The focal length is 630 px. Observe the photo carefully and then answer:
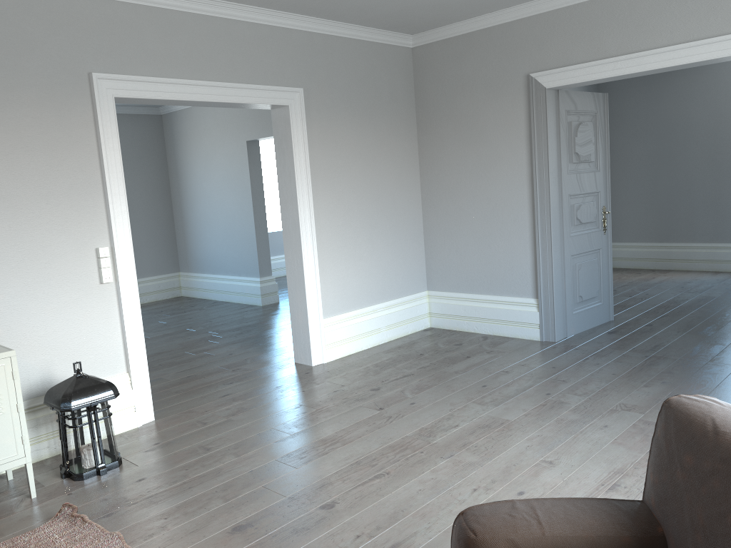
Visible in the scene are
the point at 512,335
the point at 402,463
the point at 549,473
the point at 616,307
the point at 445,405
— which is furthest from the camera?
the point at 616,307

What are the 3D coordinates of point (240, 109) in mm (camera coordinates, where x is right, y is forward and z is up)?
(-1550, 7832, 1985)

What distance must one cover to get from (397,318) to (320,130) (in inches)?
72.5

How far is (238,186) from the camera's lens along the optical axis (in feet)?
26.5

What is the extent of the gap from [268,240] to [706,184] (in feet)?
18.4

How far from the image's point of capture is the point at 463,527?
162cm

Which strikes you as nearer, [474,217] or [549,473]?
[549,473]

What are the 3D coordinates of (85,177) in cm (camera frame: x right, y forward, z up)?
(-167, 378, 55)

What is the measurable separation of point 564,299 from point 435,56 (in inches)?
96.2

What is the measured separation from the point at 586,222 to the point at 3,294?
4.44m

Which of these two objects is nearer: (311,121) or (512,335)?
(311,121)

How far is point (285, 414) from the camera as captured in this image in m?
4.05

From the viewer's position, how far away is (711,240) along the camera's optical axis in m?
8.06

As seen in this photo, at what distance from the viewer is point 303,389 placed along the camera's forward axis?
454 centimetres

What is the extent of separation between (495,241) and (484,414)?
213 centimetres

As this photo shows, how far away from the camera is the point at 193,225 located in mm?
8966

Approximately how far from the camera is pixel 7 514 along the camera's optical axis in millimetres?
2998

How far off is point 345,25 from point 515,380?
3.12m

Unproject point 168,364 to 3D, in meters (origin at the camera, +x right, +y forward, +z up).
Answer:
(-1.72, 5.51, -0.83)

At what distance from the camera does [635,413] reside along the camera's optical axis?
11.9ft

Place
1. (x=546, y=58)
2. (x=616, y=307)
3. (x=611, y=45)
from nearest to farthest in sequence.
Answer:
(x=611, y=45) < (x=546, y=58) < (x=616, y=307)

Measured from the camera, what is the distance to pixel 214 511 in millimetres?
2873

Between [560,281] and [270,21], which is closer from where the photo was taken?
[270,21]
